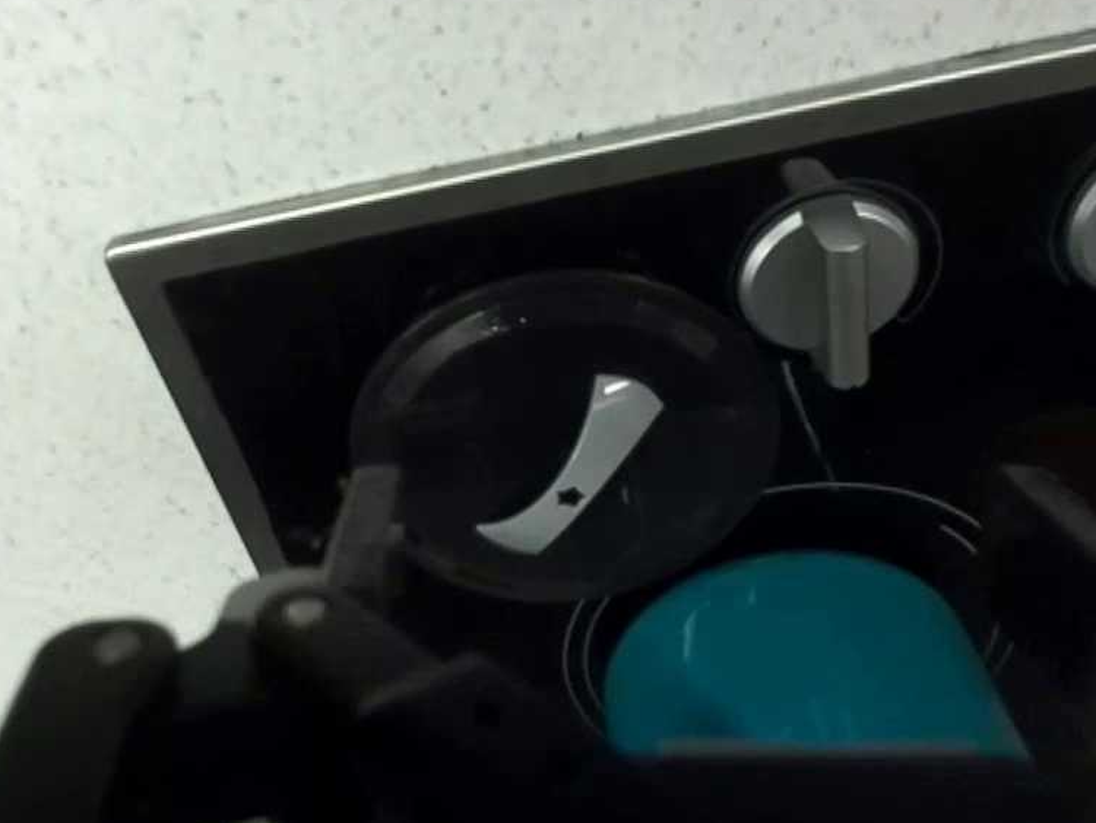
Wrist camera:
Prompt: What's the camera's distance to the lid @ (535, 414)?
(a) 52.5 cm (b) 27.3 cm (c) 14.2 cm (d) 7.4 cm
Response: b

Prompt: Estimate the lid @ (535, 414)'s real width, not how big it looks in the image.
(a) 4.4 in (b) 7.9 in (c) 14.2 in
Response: a

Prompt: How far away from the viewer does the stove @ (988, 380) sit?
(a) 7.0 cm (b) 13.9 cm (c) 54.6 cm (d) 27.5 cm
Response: d

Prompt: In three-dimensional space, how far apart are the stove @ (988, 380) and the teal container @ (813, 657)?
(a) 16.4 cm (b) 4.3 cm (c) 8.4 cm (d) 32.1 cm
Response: c

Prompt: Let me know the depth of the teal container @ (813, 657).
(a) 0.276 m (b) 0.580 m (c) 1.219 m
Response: a

